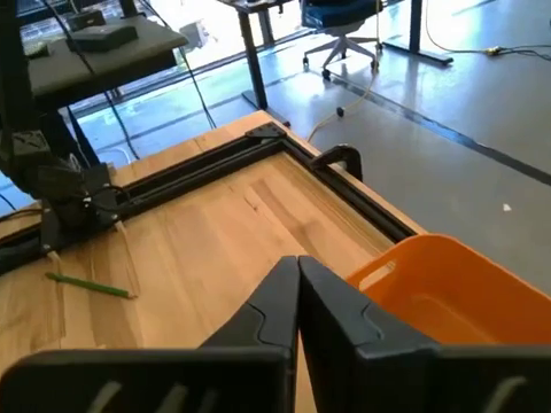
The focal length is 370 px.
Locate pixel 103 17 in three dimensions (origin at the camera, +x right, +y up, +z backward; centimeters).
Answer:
(-50.9, 56.0, -108.1)

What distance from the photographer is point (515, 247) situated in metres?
1.489

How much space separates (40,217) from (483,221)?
5.365ft

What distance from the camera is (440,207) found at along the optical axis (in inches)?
67.95

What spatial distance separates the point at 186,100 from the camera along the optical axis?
3138mm

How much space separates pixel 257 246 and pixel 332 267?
0.108m

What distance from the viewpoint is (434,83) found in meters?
2.643

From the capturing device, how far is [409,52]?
3132 mm

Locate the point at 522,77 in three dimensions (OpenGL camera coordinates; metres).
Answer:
(1.636, 0.855, -2.484)

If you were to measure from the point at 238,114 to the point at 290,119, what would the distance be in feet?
1.373

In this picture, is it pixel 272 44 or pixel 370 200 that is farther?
pixel 272 44

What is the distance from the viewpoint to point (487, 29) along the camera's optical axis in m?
3.181

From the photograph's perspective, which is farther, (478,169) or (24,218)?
(478,169)

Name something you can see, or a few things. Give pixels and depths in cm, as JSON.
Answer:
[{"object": "green pencil", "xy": [92, 285], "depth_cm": 49.4}]

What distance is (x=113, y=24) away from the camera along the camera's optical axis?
0.999 m

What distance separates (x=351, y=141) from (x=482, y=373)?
2.321m

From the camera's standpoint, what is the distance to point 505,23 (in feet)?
10.481

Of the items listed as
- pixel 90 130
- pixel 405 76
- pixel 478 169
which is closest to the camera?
pixel 478 169
